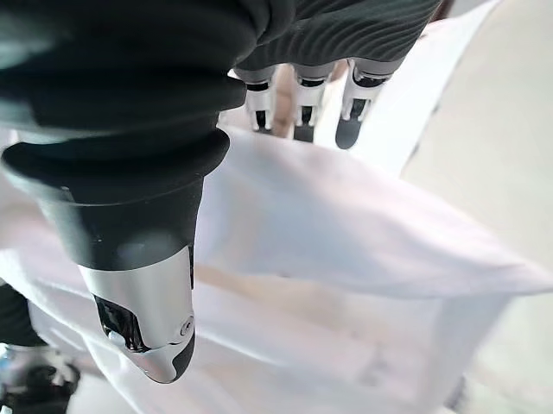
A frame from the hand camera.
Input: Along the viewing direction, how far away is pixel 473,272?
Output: About 13.9 centimetres from the camera.
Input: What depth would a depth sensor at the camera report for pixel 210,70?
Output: Close to 4.8 centimetres.
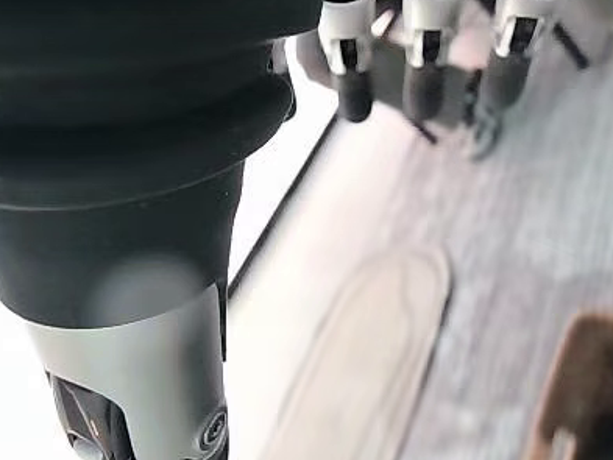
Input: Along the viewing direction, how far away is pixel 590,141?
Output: About 86.4 centimetres from the camera.
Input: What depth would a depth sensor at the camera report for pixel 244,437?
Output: Close to 120.7 centimetres.
